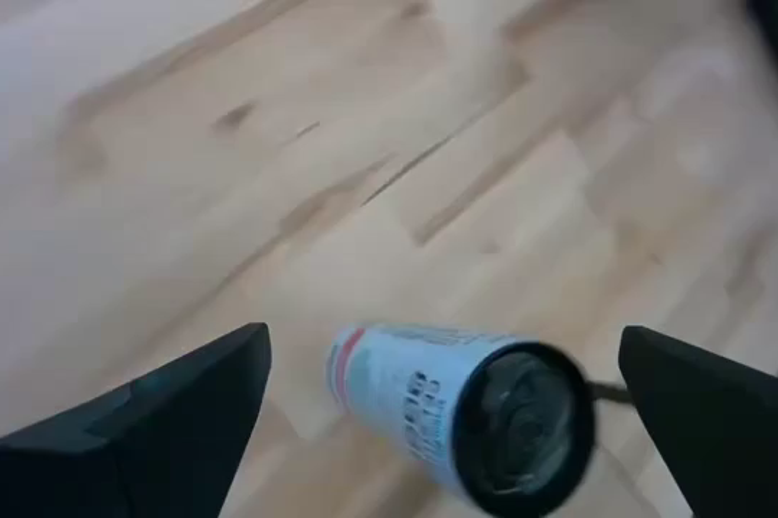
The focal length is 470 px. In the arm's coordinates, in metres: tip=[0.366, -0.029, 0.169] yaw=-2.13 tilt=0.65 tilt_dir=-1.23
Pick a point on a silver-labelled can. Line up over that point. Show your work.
Silver-labelled can: at (476, 396)
Going straight down, the gripper lands at: (293, 337)
Gap right in the picture ≈ 0.022 m
Gap up in the picture ≈ -0.016 m
Picture right, in the arm's axes = (cos(yaw), sin(yaw)) = (cos(-2.13), sin(-2.13)) = (-0.531, -0.848)
Picture up, in the arm's axes = (-sin(yaw), cos(yaw)) = (0.848, -0.531)
Move = gap right × picture right + gap up × picture up = 0.022 × (-0.531, -0.848) + (-0.016) × (0.848, -0.531) = (-0.025, -0.010) m
Target = tip + move = (0.366, -0.029) + (-0.025, -0.010) = (0.341, -0.039) m
Length of the move = √((-0.025)² + (-0.010)²) = 0.027 m
Lined up already (within 0.02 m)? 0.027 ≥ 0.02, so no
